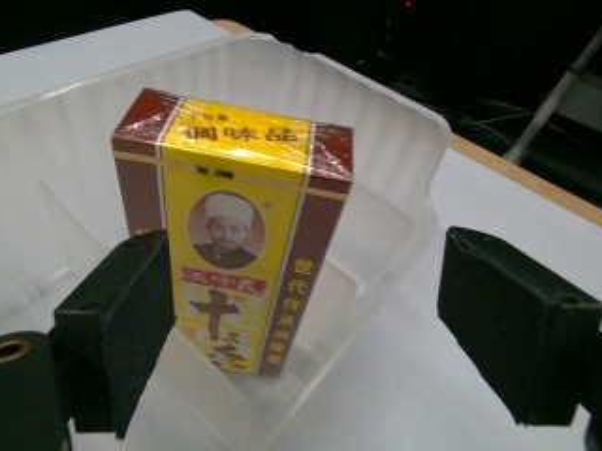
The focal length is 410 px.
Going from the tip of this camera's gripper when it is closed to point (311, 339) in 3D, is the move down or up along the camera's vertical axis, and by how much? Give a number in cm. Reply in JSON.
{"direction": "down", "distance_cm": 4.7}

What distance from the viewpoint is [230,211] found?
0.363 ft

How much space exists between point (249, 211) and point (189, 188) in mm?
17

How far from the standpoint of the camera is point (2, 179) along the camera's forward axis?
0.15m

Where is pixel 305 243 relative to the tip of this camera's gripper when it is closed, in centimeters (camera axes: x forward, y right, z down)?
(0.5, 0.0, -0.1)

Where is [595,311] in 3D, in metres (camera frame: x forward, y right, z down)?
(0.065, 0.045, 0.013)

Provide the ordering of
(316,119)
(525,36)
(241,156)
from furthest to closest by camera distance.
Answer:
1. (525,36)
2. (316,119)
3. (241,156)

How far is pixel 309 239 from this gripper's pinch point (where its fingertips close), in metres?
0.005

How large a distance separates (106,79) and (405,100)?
0.462ft

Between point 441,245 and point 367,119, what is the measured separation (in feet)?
0.35

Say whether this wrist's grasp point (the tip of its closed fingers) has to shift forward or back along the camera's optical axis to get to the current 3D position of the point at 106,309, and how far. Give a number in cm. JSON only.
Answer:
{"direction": "back", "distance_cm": 5.1}

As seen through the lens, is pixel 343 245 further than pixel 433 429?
Yes

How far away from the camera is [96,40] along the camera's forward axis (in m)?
0.37

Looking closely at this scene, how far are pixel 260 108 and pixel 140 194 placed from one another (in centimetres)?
15.9

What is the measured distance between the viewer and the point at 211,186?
10.5 centimetres

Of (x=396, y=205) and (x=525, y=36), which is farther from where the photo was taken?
(x=525, y=36)

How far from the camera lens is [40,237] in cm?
18.1

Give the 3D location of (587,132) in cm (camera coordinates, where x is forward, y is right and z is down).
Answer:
(173.6, 116.2, -37.9)

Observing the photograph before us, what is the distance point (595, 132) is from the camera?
1720 millimetres

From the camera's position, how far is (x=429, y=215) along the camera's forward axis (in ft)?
0.69

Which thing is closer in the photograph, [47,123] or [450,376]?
[47,123]

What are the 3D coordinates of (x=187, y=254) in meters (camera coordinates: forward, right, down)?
(0.122, -0.035, 0.009)

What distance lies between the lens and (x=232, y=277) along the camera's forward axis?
0.13 metres

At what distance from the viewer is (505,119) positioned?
1.75m

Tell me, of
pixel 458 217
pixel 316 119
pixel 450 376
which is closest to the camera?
pixel 450 376

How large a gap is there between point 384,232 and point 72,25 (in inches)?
35.94

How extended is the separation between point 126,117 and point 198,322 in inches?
3.26
